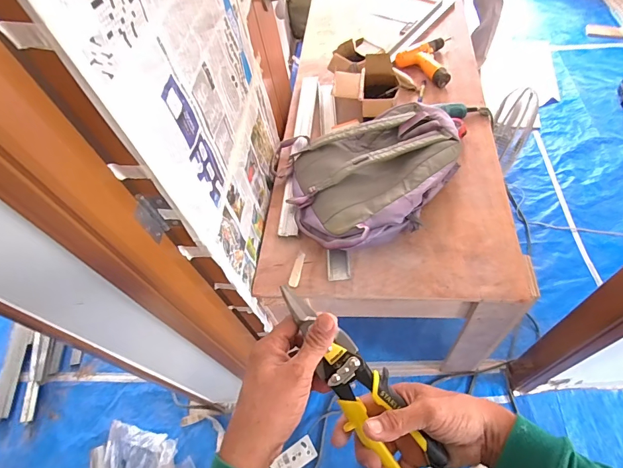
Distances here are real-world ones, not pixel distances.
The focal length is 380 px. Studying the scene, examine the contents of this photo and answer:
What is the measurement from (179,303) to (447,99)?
0.940 m

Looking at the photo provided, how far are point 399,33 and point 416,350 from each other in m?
1.167

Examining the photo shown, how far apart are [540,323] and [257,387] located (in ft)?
4.594

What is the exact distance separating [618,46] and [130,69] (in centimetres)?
269.8

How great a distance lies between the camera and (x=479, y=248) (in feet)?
2.686

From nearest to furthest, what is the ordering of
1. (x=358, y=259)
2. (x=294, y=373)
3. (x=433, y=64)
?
(x=294, y=373) → (x=358, y=259) → (x=433, y=64)

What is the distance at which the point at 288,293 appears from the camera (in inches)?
16.16

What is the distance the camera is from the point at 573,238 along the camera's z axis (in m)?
1.512

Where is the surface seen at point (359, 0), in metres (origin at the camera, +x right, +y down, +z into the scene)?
(0.187, -0.891, 1.434)

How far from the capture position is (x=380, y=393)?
38.3cm

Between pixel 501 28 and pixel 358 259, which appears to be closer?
pixel 358 259

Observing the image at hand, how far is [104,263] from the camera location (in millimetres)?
505

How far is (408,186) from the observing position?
0.840 metres

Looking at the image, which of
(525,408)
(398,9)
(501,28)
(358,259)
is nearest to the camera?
(358,259)

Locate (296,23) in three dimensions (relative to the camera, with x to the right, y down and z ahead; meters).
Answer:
(-0.082, -1.261, 2.294)

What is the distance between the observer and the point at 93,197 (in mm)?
436

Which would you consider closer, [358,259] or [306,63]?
[358,259]

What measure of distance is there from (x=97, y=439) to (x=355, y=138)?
136.0 cm

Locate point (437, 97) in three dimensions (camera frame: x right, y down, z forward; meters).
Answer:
(0.385, -0.414, 1.116)

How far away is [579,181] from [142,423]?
2.095m

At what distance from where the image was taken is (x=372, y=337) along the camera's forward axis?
4.711ft

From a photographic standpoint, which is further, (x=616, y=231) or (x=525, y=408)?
(x=616, y=231)

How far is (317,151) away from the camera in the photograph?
3.223 feet
